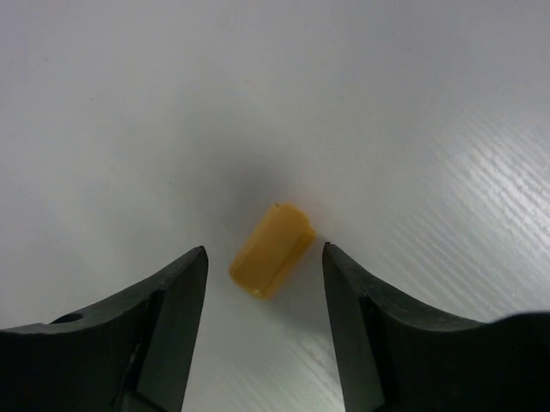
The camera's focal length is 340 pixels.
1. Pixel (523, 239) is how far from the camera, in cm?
13.1 cm
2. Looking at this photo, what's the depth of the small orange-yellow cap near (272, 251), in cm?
14.1 cm
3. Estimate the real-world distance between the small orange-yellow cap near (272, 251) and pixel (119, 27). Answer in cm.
13.8 cm
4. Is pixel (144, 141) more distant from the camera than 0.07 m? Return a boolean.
true
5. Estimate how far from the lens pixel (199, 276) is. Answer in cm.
13.3 cm
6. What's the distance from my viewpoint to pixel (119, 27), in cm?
17.0 cm
